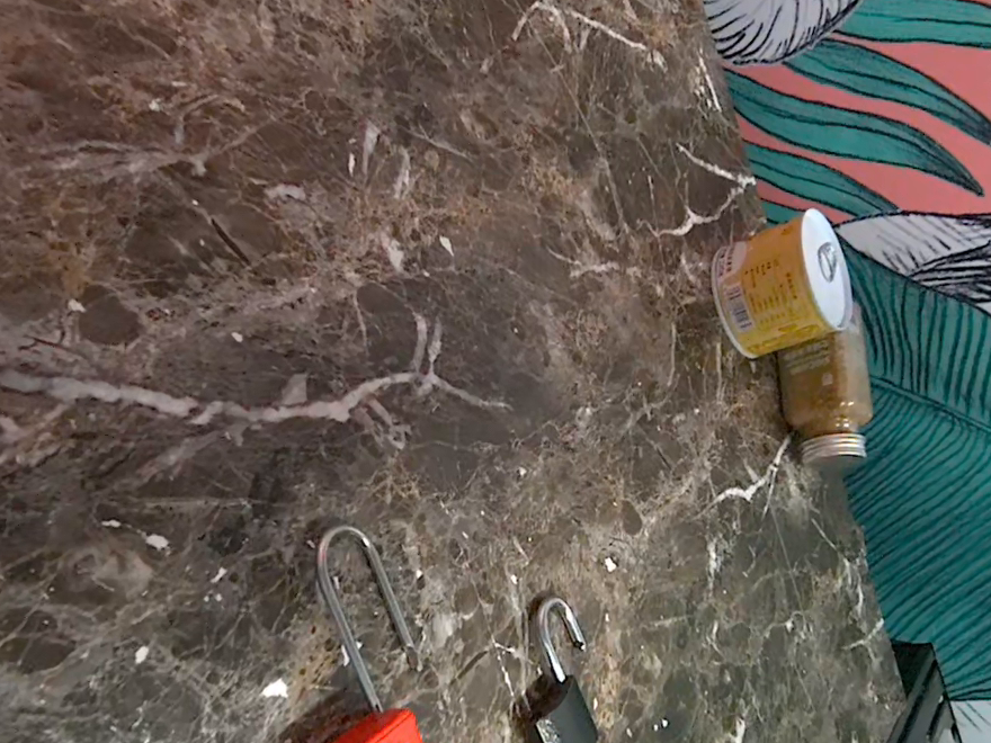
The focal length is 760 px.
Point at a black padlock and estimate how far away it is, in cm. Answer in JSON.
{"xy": [563, 722], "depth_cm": 30.5}
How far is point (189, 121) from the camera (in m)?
0.25
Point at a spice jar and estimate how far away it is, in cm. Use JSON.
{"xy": [826, 393], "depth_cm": 51.9}
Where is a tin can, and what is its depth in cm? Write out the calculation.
Position in the image: (780, 280)
Edge pixels: (757, 233), (807, 340)
Size in pixels = √((807 - 757)² + (340 - 233)²) = 118 px
True size ≈ 7.1 cm
Distance = focal length · true size / size in pixels = 760 · 7.1 / 118 = 45.7 cm
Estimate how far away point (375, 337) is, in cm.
28.7
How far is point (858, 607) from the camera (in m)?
0.58
